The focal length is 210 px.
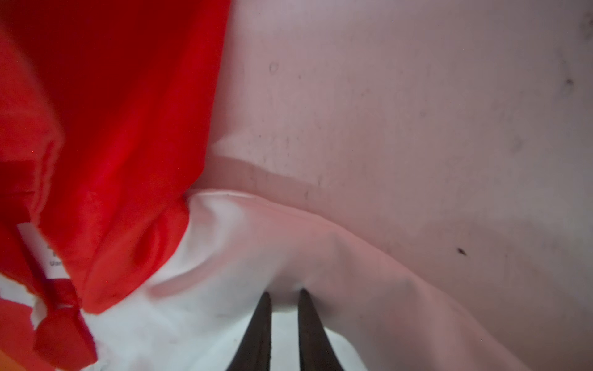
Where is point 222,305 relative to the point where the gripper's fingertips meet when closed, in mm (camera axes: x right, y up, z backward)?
(-31, -2, -2)

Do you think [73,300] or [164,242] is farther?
[73,300]

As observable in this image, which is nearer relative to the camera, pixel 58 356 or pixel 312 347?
pixel 312 347

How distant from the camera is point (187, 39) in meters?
0.081

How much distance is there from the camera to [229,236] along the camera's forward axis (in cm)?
9.2

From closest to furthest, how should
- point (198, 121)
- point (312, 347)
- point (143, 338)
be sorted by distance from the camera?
point (312, 347) → point (198, 121) → point (143, 338)

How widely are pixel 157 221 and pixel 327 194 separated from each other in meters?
0.075

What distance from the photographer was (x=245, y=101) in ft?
0.289

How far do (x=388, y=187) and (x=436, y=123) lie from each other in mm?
28

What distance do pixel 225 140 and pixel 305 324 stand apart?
0.247 feet

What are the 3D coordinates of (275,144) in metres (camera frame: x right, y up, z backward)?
(-0.005, 0.016, -0.089)

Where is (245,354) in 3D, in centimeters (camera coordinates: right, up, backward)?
(-1.3, -4.7, -6.2)

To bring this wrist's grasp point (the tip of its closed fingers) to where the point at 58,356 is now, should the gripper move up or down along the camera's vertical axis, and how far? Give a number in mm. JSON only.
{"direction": "down", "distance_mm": 36}

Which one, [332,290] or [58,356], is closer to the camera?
[332,290]

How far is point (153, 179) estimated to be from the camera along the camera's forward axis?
85 millimetres

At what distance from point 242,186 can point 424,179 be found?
0.247 ft

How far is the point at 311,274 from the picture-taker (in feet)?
0.293

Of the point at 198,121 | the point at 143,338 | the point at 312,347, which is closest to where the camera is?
the point at 312,347

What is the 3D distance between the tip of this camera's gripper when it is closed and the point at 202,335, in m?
0.048

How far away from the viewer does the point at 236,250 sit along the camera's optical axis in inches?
3.64

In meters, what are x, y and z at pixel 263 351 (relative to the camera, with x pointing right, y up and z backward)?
(-0.008, -0.049, -0.065)

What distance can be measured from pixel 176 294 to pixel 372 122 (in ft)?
0.372

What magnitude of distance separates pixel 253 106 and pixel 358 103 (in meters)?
0.043

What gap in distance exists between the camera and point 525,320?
3.24 inches

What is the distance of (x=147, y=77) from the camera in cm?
8.3

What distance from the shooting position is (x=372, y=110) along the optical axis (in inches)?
3.18

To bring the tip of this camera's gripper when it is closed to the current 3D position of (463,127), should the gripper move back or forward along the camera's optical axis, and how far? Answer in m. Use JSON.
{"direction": "back", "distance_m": 0.019}
